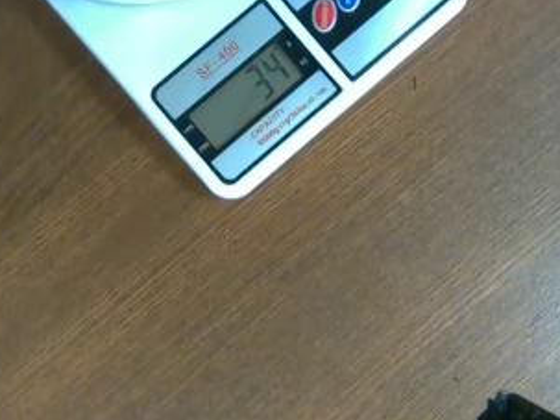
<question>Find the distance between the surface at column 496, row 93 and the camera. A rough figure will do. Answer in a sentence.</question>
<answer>Measured from the camera, the surface at column 496, row 93 is 0.30 meters away.</answer>
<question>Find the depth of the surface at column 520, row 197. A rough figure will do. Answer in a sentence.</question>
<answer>The camera's distance to the surface at column 520, row 197 comes out to 0.29 meters.</answer>
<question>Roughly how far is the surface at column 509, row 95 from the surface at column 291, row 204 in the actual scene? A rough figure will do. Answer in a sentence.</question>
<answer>The estimated distance from the surface at column 291, row 204 to the surface at column 509, row 95 is 0.12 meters.</answer>
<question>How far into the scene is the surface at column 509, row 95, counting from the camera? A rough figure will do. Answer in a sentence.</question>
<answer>The depth at the surface at column 509, row 95 is 0.30 meters.</answer>
